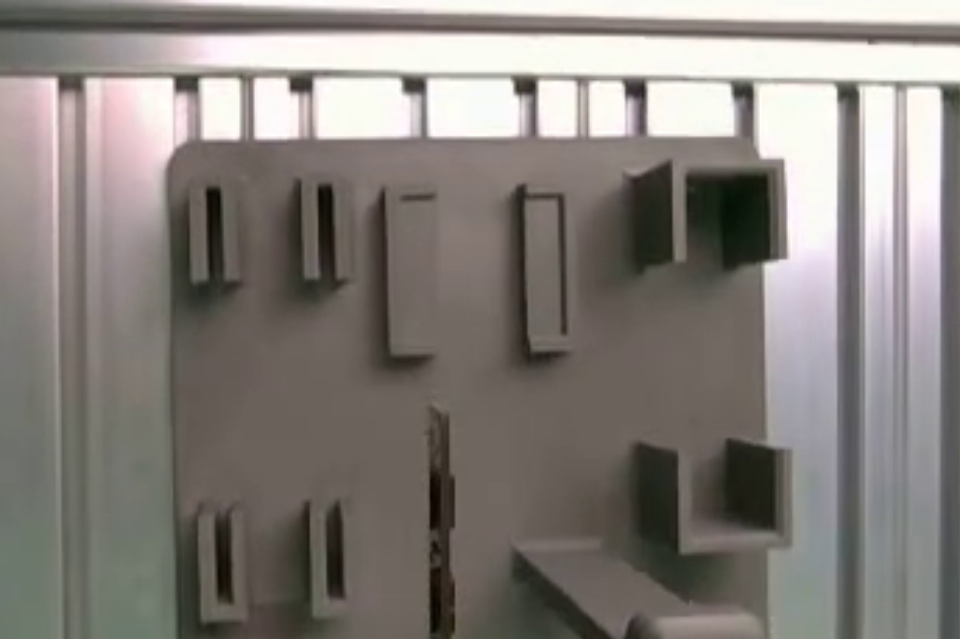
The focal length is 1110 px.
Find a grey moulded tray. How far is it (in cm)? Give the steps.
Pixel: (553, 291)
Endpoints: (176, 465), (784, 453)
Apparent size = √((784 − 176)² + (465 − 453)²) = 608 px
Physical size ≈ 20.2 cm
Distance = focal length × physical size / apparent size = 1110 × 20.2 / 608 = 36.9 cm
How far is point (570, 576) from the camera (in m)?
0.342
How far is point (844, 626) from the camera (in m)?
0.403
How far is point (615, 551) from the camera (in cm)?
38.8
